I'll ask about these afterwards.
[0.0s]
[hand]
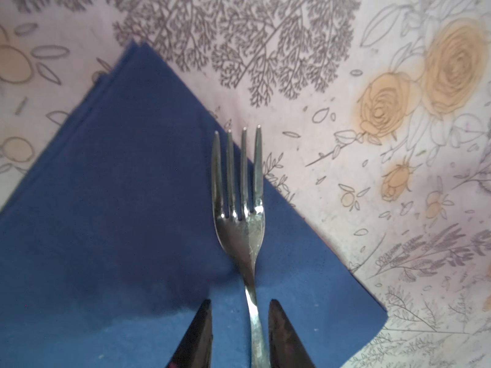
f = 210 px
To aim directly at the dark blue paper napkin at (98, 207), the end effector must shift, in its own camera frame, up.
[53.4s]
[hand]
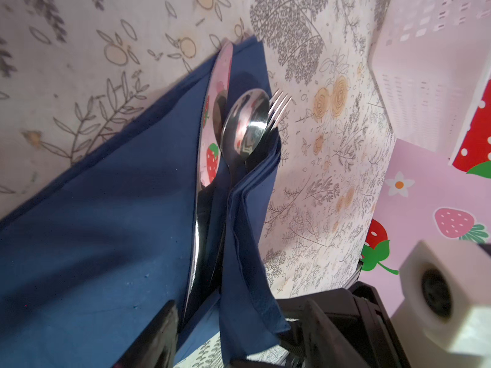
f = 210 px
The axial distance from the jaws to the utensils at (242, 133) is 64 mm.
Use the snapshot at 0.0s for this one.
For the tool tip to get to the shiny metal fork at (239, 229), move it 0 mm to the left, 33 mm up and 14 mm forward.
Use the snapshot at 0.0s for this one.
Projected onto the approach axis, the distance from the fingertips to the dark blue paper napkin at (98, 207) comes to 6 mm.
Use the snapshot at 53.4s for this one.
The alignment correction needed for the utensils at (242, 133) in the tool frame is 2 mm to the right and 62 mm up.
